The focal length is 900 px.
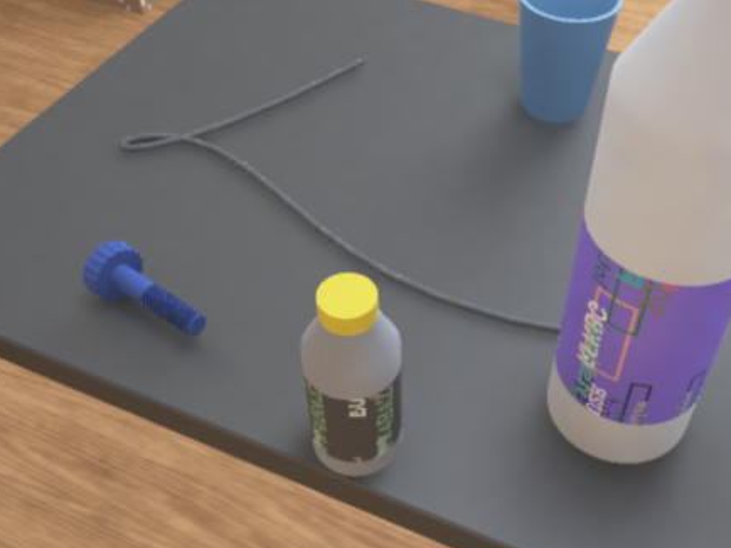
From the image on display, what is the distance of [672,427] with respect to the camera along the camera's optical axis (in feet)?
1.628

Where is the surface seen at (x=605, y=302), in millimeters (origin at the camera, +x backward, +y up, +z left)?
(-435, -14, -119)

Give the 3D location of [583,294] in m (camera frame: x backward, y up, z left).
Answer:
(-0.451, -0.010, -0.112)

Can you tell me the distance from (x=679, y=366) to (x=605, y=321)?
0.048 m

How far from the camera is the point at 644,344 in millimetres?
438

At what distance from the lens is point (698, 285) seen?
40.3 centimetres

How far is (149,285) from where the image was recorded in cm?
59.1

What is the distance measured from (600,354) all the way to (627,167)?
4.72 inches

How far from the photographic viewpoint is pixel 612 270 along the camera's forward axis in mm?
419

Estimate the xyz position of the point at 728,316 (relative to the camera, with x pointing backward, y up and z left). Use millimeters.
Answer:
(-435, -21, -182)

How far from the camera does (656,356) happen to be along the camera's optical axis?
44.2 cm

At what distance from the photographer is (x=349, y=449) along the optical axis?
1.631ft

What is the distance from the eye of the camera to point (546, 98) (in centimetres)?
72.4

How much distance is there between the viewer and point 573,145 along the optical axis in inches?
28.33
